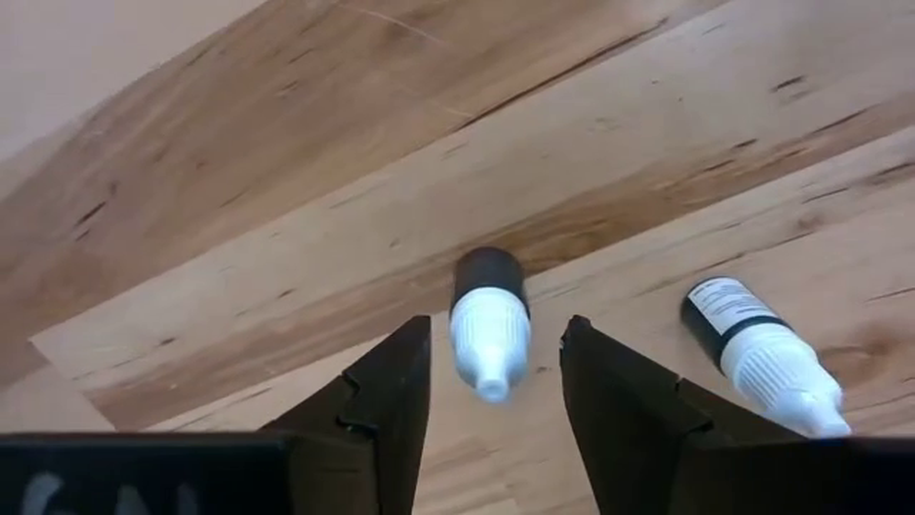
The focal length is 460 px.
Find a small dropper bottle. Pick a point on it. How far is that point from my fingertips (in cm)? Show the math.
Where the fingertips would meet: at (504, 343), depth ≈ 11.0 cm
Small dropper bottle: at (754, 345), depth ≈ 10.2 cm
Forward = object depth − fingertip depth = 10.2 − 11.0 = -0.8 cm
Right of the fingertips ≈ 5.5 cm
Down from the fingertips ≈ -0.1 cm
Distance = √(forward² + right² + down²) = √((-0.8)² + 5.5² + (-0.1)²) = 5.6 cm
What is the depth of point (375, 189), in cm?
11.9
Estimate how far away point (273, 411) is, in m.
0.150
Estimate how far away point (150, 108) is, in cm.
11.2
